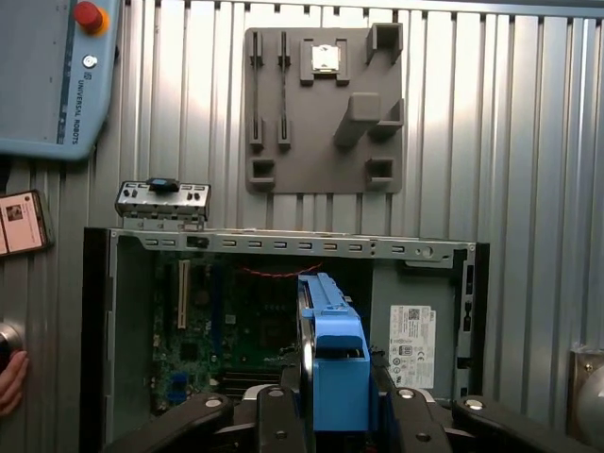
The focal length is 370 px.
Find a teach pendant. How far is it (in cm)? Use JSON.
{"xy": [52, 75], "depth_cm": 46.3}
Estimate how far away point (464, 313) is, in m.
0.335
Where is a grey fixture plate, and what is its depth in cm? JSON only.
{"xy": [321, 103], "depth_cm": 49.2}
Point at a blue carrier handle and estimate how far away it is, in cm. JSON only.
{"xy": [335, 363], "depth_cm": 13.4}
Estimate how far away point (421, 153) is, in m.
0.501
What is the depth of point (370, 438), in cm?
13.2
